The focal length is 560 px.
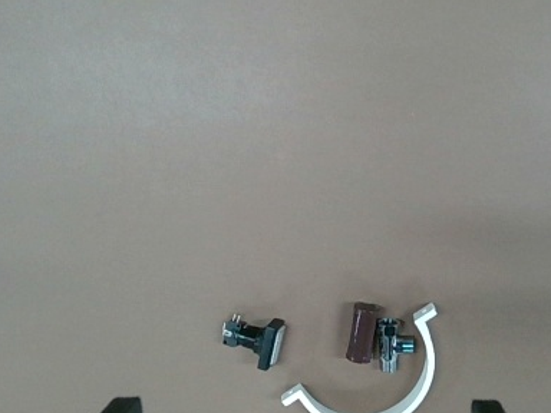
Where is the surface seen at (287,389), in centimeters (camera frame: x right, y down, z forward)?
(1.4, 20.7, 62.7)

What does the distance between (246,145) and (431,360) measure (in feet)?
1.007

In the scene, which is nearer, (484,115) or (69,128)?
(484,115)

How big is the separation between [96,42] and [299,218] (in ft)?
0.915

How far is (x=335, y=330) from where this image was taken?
0.613 metres

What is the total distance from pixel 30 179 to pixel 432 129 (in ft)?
1.423

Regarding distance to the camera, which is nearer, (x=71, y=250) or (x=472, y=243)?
(x=472, y=243)

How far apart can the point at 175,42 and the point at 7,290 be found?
330 mm

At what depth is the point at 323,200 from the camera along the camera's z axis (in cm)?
59.8

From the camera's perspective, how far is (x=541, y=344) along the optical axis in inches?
23.22

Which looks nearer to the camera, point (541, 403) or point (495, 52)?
point (495, 52)

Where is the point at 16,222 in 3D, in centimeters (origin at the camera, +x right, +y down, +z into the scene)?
(-27.9, 1.8, 63.8)

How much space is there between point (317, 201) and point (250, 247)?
8.9cm

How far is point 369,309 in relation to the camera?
0.592m

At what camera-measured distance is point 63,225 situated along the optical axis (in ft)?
2.075

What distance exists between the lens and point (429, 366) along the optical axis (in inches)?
23.20

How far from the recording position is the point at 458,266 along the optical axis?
0.590 meters

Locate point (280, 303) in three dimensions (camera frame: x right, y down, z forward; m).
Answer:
(0.006, 0.107, 0.617)

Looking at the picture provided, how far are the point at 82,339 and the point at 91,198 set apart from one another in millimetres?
159

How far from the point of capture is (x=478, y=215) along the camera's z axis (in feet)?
1.908

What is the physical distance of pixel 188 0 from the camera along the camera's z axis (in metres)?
0.590
